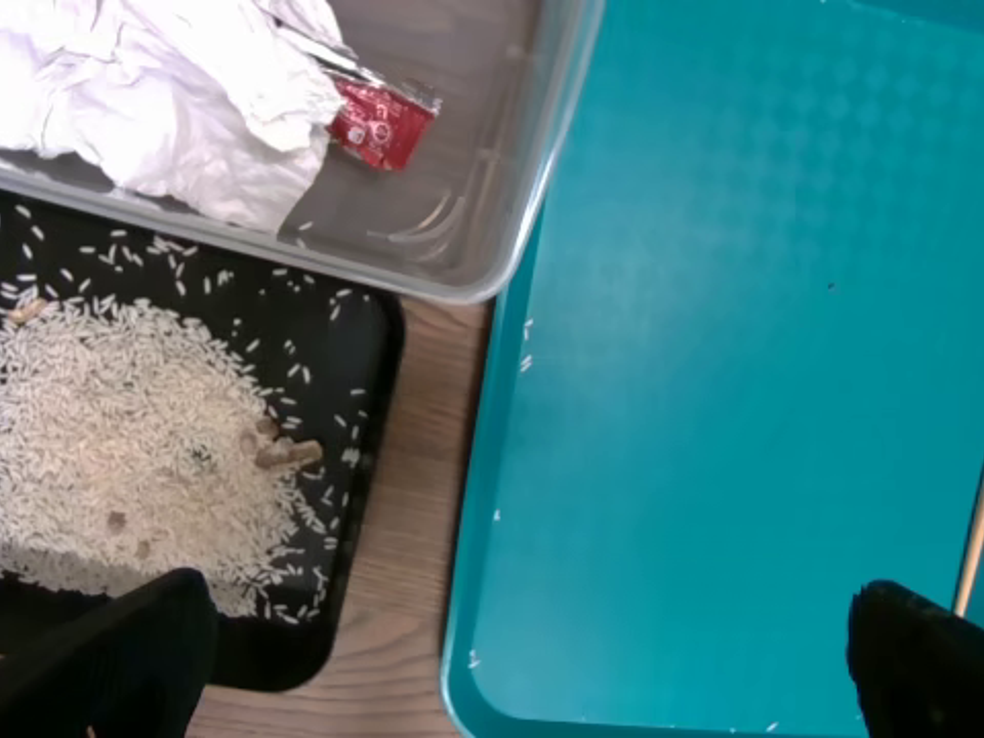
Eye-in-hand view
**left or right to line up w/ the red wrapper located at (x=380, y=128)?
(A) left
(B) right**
A

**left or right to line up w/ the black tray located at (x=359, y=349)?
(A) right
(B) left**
B

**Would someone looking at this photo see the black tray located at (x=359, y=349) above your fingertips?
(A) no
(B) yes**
B

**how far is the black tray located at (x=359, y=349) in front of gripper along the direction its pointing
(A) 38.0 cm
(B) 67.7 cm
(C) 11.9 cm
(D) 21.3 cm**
D

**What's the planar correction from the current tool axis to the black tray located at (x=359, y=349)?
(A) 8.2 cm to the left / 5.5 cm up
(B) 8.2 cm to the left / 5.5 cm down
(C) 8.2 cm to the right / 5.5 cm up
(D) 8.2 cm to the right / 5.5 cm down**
B

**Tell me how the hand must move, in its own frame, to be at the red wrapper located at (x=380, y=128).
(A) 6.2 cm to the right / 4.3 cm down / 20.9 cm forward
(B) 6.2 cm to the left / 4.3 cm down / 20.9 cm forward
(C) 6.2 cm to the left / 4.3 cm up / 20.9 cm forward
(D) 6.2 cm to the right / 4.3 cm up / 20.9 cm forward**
C

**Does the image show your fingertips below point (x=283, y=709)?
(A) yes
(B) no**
B

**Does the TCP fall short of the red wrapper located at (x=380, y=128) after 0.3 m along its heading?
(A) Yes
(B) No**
B

